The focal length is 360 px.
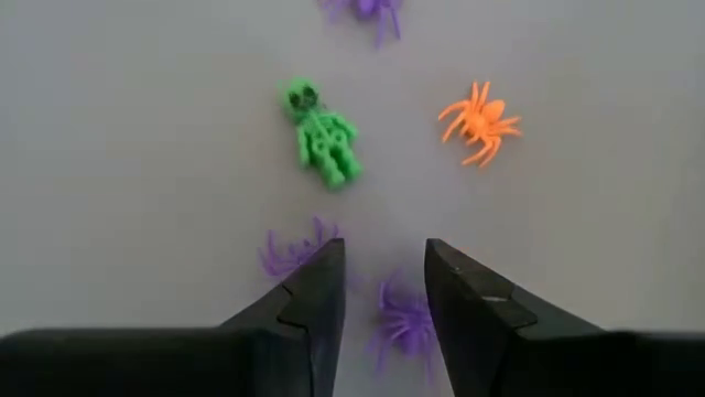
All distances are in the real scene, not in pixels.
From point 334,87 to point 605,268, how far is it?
0.120 metres

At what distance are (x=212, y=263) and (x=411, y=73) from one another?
0.317 ft

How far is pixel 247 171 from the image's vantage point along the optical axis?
117 millimetres

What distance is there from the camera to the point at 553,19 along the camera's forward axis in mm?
149

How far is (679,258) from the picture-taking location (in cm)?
13.8

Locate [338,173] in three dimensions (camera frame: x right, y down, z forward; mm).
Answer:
(-5, -8, 120)

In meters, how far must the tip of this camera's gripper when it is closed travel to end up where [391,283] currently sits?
0.014

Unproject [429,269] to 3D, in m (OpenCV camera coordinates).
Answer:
(0.022, 0.020, 0.101)

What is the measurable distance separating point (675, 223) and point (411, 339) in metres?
0.117

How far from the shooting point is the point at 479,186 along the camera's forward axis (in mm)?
130

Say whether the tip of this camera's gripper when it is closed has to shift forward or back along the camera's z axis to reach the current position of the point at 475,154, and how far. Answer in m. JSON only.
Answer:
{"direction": "forward", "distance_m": 0.023}

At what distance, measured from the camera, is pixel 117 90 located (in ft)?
0.378

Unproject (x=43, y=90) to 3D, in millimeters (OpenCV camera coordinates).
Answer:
(-97, -34, 111)

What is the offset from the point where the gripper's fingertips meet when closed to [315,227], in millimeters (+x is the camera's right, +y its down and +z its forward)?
(-23, -9, 9)

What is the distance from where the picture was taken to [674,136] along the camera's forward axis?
5.82 inches

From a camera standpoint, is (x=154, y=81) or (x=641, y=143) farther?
(x=641, y=143)

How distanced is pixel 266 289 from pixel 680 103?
18.5 centimetres

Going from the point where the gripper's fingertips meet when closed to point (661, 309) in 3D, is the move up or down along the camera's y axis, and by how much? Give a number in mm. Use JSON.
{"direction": "down", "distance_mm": 23}

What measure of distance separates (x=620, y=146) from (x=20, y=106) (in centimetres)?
21.3

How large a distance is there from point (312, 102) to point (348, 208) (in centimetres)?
3.9

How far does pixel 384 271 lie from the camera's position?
0.119m

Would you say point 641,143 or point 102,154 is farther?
point 641,143

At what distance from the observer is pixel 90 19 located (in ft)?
0.387

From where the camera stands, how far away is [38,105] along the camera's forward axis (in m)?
0.110

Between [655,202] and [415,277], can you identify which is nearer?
[415,277]
